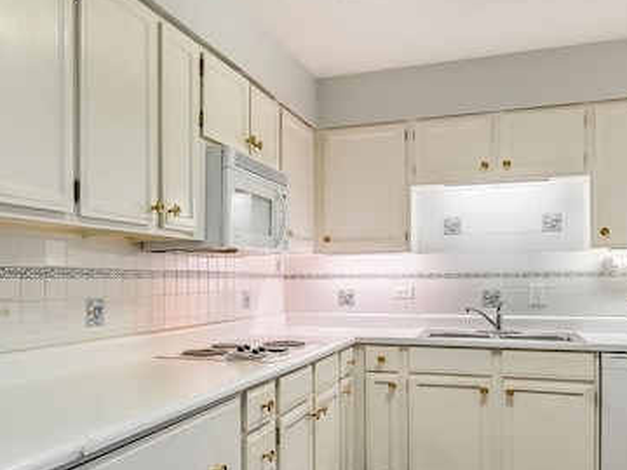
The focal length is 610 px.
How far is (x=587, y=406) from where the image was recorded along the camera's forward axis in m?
2.94

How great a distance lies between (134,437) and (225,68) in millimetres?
1638

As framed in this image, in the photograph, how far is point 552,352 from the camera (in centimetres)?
299

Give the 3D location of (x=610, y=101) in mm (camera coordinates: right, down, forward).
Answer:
(1471, -656, 3288)

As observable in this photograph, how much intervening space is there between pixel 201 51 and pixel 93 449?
5.30 ft

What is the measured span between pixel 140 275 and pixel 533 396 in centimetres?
196

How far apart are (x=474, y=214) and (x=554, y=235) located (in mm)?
435

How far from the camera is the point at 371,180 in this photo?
3.61 meters

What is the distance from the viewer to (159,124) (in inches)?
78.6

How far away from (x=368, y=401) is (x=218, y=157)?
159 centimetres

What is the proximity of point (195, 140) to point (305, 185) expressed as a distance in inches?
52.6

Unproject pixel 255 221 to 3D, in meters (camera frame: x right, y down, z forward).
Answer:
(-0.25, -0.05, 2.55)

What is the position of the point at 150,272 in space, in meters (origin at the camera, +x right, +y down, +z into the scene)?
(-0.66, 0.15, 2.38)

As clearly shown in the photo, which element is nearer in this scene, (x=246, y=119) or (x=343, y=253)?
(x=246, y=119)

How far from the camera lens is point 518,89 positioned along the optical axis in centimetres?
341

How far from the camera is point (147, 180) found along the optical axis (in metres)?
1.92

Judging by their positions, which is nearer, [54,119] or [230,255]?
[54,119]

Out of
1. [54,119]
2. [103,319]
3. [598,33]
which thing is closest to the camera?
[54,119]

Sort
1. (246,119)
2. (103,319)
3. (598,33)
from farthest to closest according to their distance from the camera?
(598,33) > (246,119) > (103,319)

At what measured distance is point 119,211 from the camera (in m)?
1.76

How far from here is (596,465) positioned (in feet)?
9.56

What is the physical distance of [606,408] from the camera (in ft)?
9.56
